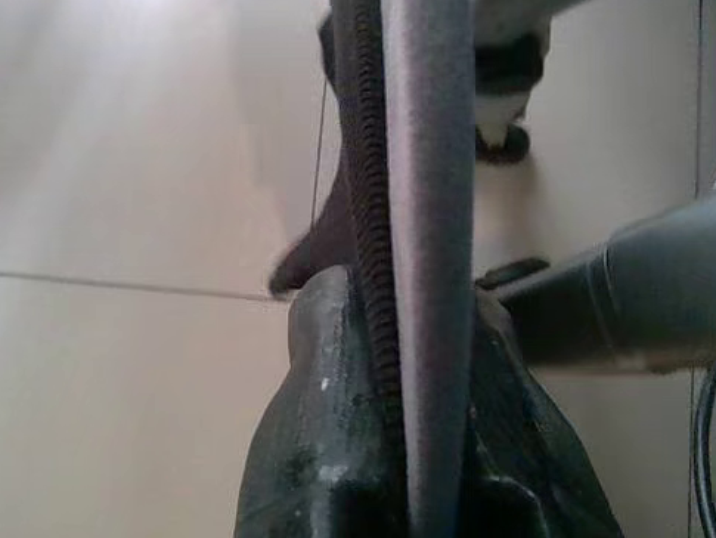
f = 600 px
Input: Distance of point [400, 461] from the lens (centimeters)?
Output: 6.1 cm.
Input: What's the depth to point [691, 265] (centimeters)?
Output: 31.9 cm.
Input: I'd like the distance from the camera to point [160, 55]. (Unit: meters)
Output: 0.862 m.
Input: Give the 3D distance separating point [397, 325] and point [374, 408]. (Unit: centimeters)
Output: 0.9 cm.
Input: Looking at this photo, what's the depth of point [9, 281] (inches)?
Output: 32.9 in.
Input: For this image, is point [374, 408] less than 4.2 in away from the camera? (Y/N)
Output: Y.
